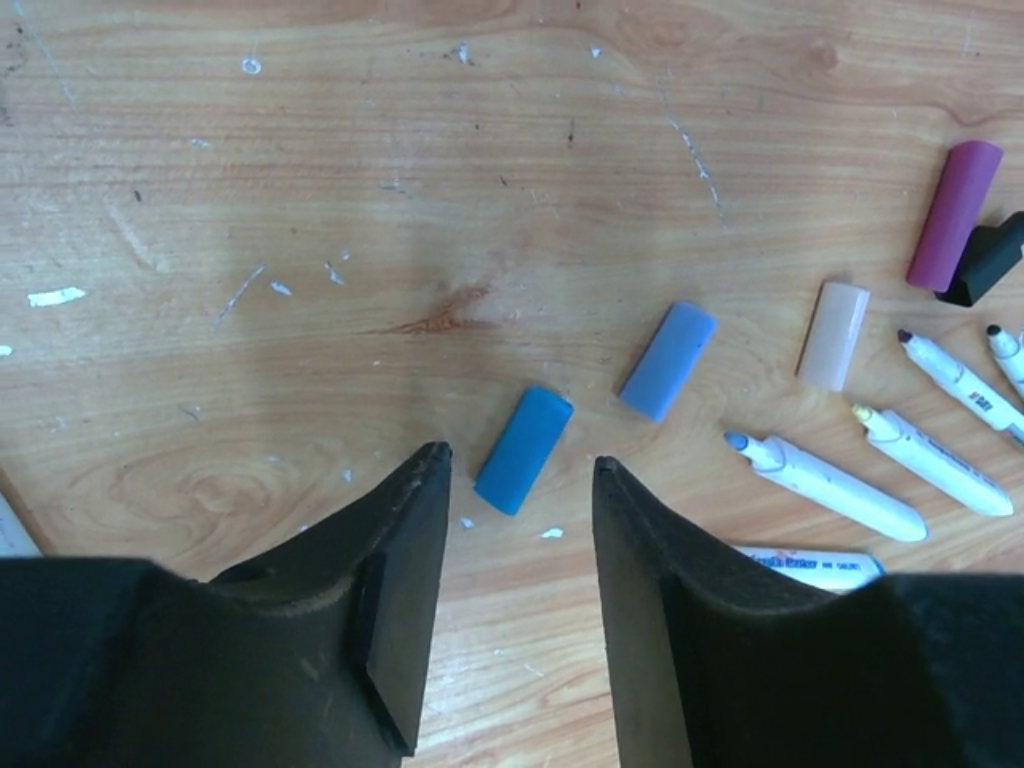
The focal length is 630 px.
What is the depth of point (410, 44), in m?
0.12
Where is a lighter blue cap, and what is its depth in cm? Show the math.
Position in the image: (668, 360)
Edge pixels: (639, 412), (700, 307)
Apparent span = √((700 − 639)² + (412 − 307)²) = 121 px
True span ≈ 3.0 cm
Distance from the camera = focal length × true span ÷ apparent span = 630 × 3.0 ÷ 121 = 15.6 cm
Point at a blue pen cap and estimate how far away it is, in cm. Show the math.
Position in the image: (524, 450)
Edge pixels: (491, 505), (555, 392)
Apparent span = √((555 − 491)² + (505 − 392)²) = 130 px
True span ≈ 3.2 cm
Distance from the camera = focal length × true span ÷ apparent span = 630 × 3.2 ÷ 130 = 15.5 cm
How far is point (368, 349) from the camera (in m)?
0.14
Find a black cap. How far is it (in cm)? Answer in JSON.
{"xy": [989, 264], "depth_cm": 18.7}
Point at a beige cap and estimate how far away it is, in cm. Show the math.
Position in the image: (834, 336)
Edge pixels: (818, 386), (848, 283)
Apparent span = √((848 − 818)² + (386 − 283)²) = 107 px
True span ≈ 3.0 cm
Distance from the camera = focal length × true span ÷ apparent span = 630 × 3.0 ÷ 107 = 17.7 cm
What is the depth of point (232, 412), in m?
0.13
